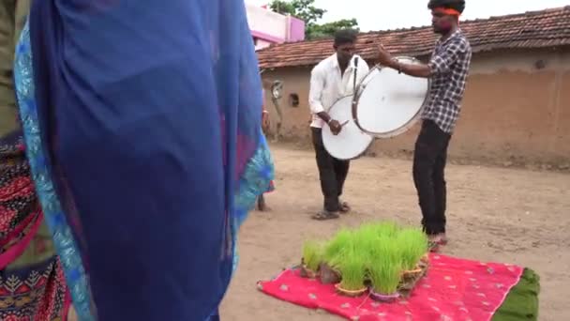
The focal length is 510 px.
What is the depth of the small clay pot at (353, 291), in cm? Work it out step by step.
Opposite edges: (334, 286), (367, 290)
Physical size ≈ 19.1 cm
Size in the image = √((367 - 334)² + (290 - 286)²) = 33 px
Distance = focal length · physical size / size in the image = 510 · 19.1 / 33 = 295.2 cm
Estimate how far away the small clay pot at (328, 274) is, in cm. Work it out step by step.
Opposite edges: (318, 275), (340, 275)
Physical size ≈ 13.1 cm
Size in the image = 340 - 318 = 22 px
Distance = focal length · physical size / size in the image = 510 · 13.1 / 22 = 303.7 cm
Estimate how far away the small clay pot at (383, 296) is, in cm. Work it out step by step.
Opposite edges: (369, 294), (400, 297)
Physical size ≈ 17.2 cm
Size in the image = √((400 - 369)² + (297 - 294)²) = 31 px
Distance = focal length · physical size / size in the image = 510 · 17.2 / 31 = 283.0 cm
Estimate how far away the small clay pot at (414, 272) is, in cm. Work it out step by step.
Opposite edges: (402, 276), (424, 267)
Physical size ≈ 13.7 cm
Size in the image = √((424 - 402)² + (276 - 267)²) = 24 px
Distance = focal length · physical size / size in the image = 510 · 13.7 / 24 = 291.1 cm
